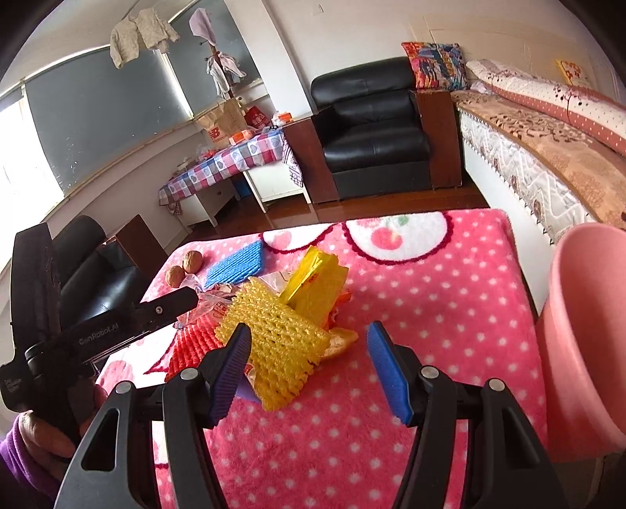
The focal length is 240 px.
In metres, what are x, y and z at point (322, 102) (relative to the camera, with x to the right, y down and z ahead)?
(0.076, -1.145, 1.419)

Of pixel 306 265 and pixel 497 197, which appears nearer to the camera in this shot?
pixel 306 265

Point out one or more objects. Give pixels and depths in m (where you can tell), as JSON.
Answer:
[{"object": "yellow plastic bag", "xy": [317, 282], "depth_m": 0.158}, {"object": "yellow foam net", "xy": [273, 345]}, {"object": "pink bin", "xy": [587, 333]}]

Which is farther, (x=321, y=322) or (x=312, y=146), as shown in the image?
(x=312, y=146)

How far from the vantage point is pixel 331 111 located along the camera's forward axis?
1.316 m

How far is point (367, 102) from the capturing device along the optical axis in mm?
1264

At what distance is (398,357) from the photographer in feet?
0.272

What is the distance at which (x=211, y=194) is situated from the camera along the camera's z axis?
1825 mm

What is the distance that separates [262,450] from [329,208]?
4.429 ft

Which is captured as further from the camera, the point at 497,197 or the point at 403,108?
the point at 403,108

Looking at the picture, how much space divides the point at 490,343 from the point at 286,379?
0.455 feet

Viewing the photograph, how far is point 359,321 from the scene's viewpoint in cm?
19.1

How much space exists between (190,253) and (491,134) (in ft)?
3.022

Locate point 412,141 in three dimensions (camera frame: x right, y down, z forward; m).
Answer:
(0.496, -0.605, 0.991)

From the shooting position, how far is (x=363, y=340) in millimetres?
177

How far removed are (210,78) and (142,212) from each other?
53.27 inches

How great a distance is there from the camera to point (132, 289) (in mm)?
884

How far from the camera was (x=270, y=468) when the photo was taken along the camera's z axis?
0.120m
